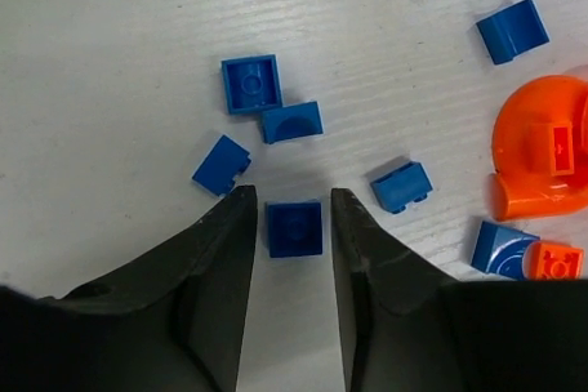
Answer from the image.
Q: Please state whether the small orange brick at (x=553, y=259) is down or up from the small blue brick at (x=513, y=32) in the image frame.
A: Down.
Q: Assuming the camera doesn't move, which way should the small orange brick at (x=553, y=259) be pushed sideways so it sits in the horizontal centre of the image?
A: Left.
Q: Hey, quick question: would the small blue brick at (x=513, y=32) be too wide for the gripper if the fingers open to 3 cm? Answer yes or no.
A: No.
